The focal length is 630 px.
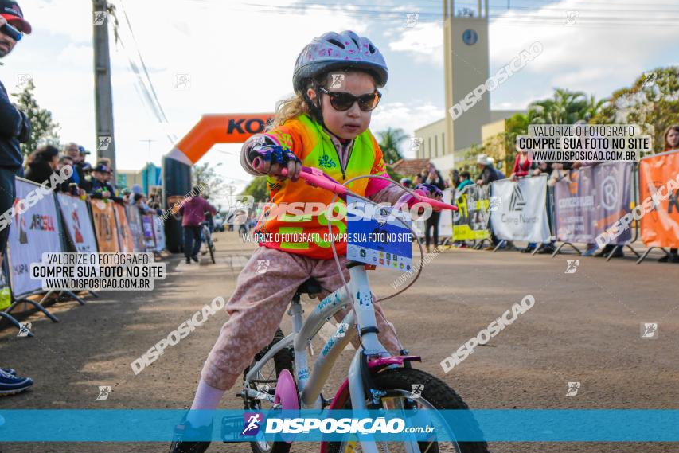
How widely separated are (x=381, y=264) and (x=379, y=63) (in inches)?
32.0

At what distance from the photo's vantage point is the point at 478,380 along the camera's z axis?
4009mm

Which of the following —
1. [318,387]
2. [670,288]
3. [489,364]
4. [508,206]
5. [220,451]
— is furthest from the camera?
[508,206]

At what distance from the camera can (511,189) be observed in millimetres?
15385

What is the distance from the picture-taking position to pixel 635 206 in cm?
1074

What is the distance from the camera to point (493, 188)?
16611 millimetres

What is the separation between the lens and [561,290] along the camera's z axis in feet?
26.4

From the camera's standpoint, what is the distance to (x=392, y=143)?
77517mm

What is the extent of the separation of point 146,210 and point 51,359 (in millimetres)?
14128

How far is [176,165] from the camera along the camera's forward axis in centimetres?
2132

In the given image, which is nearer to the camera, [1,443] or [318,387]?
[318,387]

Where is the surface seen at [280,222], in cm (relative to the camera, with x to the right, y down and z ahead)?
(-23, -2, 245)

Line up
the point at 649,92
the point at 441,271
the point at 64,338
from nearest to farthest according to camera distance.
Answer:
the point at 64,338
the point at 441,271
the point at 649,92

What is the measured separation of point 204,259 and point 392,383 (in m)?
15.5

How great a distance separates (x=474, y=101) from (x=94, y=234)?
7.46m

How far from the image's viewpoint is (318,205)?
2418 mm

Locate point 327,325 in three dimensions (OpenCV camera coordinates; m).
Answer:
(-0.08, 0.66, 4.18)

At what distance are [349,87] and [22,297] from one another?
19.3 feet

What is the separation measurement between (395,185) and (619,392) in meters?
2.25

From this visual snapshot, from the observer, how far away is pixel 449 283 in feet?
30.9

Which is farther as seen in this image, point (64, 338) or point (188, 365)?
point (64, 338)

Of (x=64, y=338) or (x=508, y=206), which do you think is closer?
(x=64, y=338)

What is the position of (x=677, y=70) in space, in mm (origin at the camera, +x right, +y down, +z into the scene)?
(13206, -6091, 24567)
